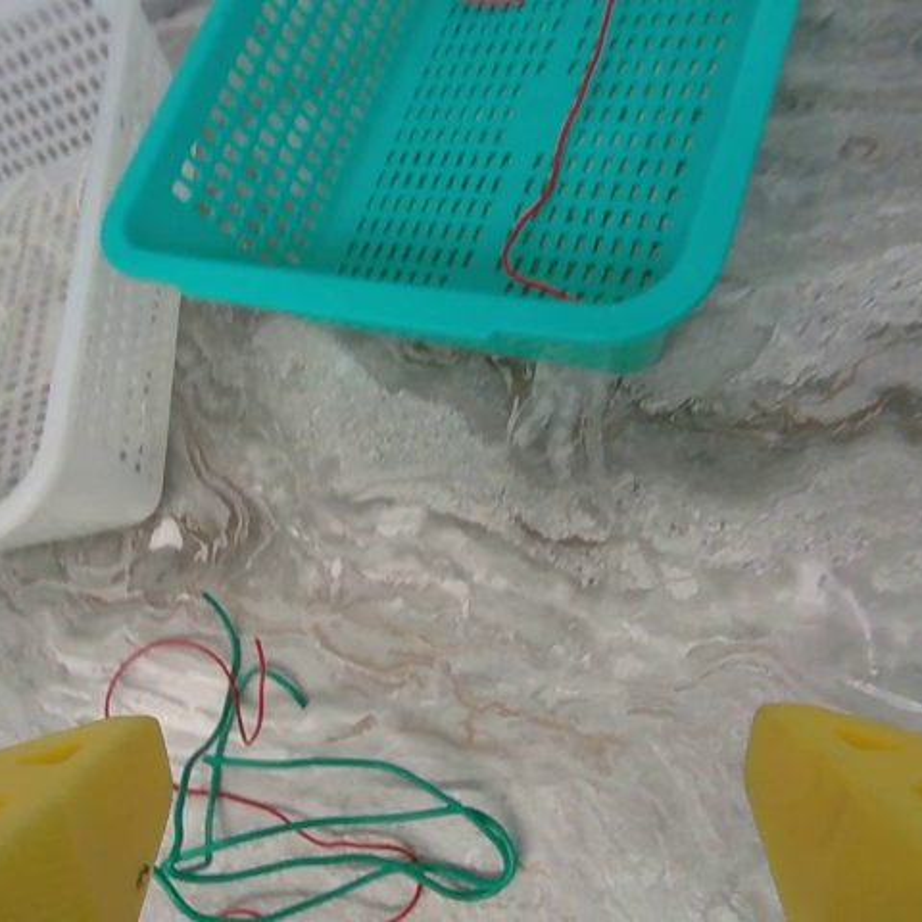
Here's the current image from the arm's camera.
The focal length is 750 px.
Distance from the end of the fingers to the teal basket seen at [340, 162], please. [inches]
roughly 15.1in
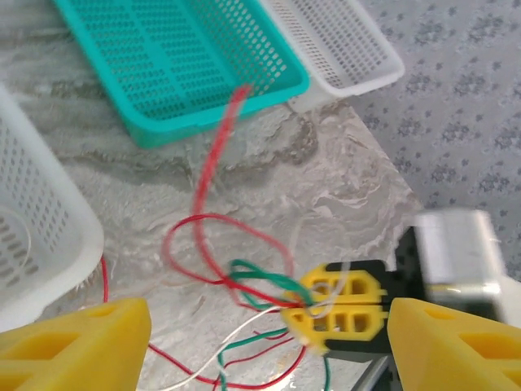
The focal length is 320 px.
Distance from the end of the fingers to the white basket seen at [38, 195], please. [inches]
roughly 10.1in
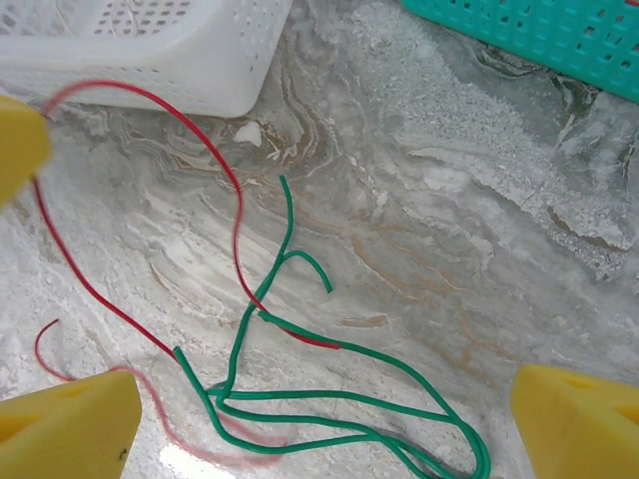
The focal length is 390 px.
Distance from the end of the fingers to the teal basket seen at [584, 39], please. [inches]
roughly 7.8in
